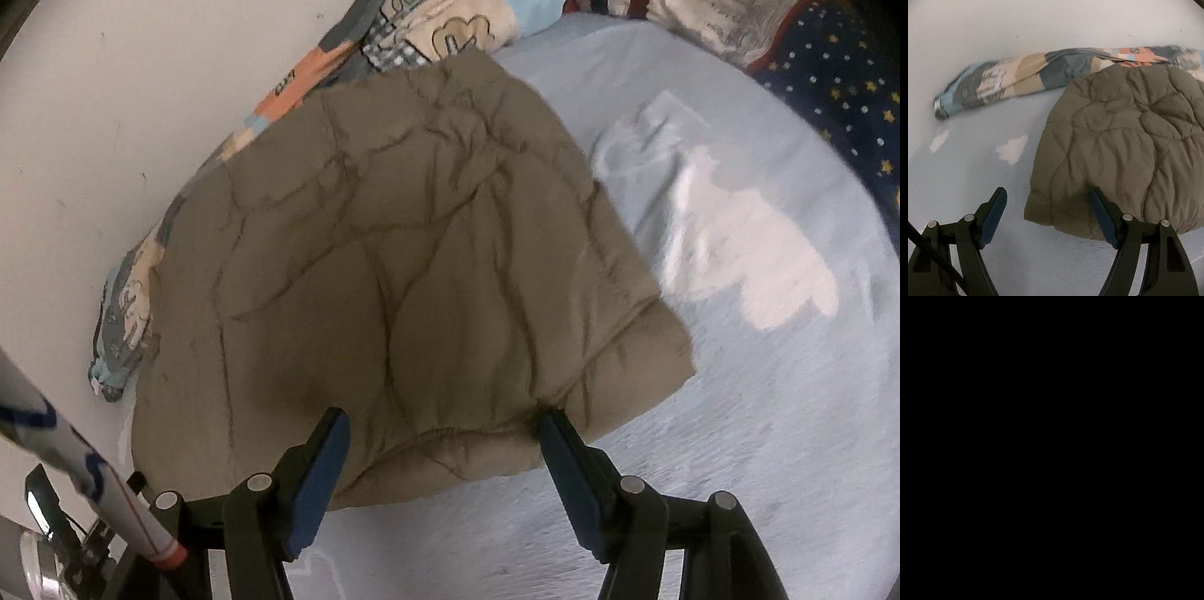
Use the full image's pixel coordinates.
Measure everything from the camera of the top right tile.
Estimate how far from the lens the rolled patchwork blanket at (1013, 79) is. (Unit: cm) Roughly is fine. 46 centimeters
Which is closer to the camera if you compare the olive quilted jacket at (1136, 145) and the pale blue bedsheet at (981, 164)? the olive quilted jacket
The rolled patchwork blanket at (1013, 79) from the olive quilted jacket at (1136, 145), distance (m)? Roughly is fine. 0.48 meters
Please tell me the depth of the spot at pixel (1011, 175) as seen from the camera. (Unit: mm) 247 millimeters
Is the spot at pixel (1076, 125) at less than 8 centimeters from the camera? no
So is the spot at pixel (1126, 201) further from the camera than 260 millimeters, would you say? no
